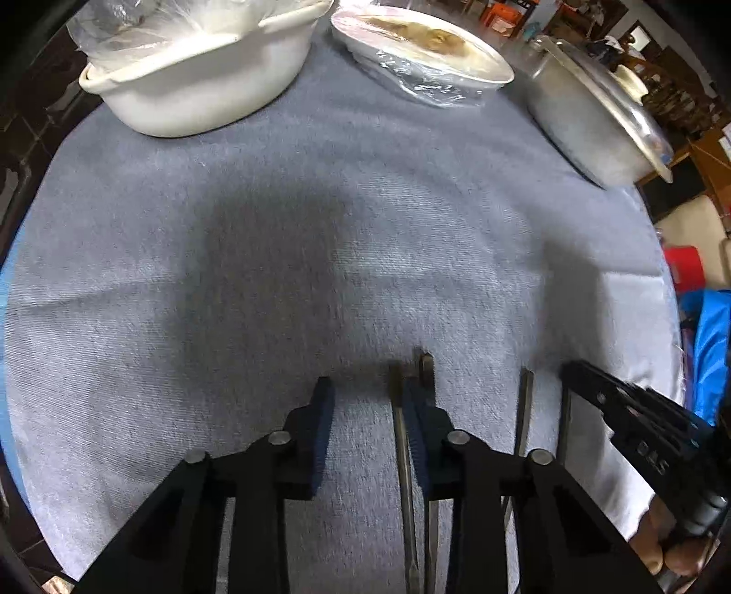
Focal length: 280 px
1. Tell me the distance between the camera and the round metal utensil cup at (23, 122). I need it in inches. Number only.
Round metal utensil cup not visible.
